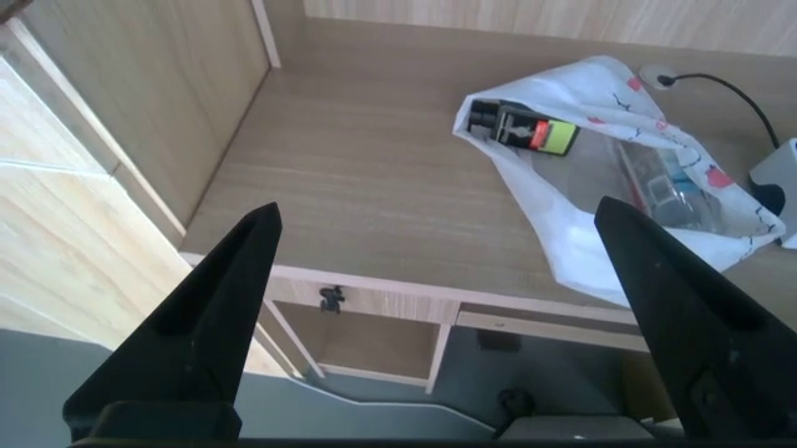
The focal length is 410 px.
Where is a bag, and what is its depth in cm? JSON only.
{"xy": [598, 162], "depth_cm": 48.6}
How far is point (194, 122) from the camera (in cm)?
43.5
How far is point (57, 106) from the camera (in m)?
0.287
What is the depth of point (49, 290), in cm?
65.0
